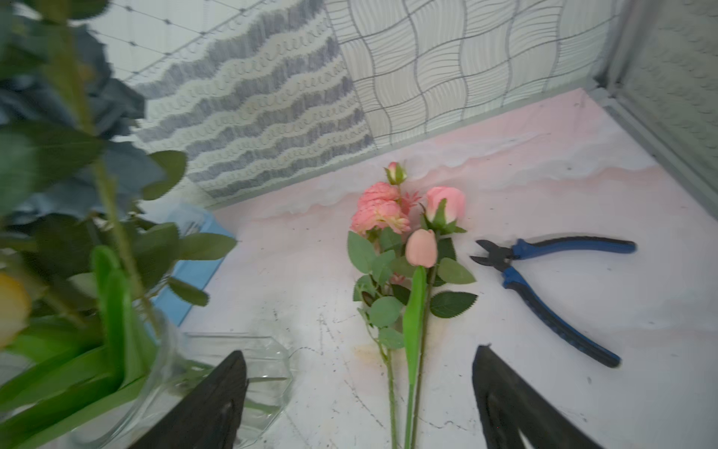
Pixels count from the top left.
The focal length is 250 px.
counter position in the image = (545, 156)
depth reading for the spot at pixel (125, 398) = 16cm.
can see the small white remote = N.
